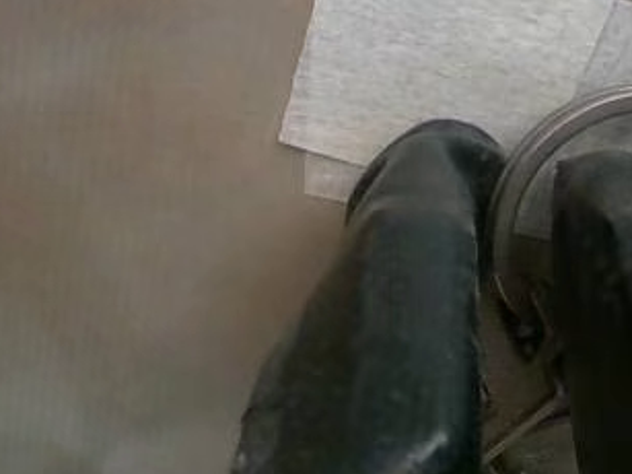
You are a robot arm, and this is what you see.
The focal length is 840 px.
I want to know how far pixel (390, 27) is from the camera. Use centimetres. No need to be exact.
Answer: 10cm.
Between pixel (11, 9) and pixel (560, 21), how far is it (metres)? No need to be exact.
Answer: 0.07m.
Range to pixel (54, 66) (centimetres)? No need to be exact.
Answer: 10cm.
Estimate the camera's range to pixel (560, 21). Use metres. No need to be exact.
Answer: 0.10m.
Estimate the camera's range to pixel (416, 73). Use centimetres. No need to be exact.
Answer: 10cm.
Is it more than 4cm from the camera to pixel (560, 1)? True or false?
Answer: True.
